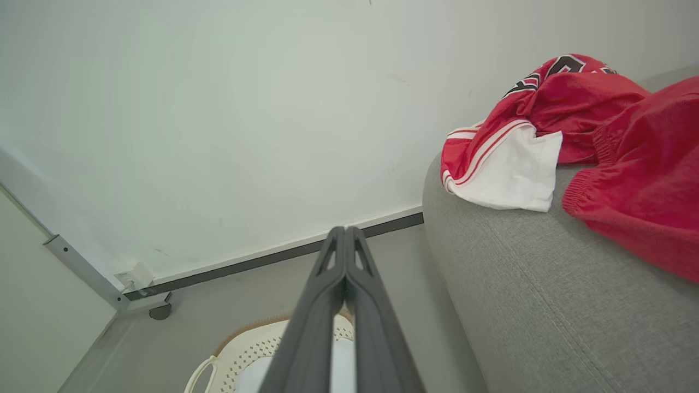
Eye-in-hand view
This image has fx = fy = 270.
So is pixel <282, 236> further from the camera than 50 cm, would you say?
yes

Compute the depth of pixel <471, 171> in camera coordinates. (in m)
0.346 m

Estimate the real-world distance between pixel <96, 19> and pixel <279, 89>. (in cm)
42.1 cm

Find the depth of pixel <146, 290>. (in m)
0.976 m

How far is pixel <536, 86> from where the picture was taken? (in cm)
30.9 cm

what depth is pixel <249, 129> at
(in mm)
694 mm

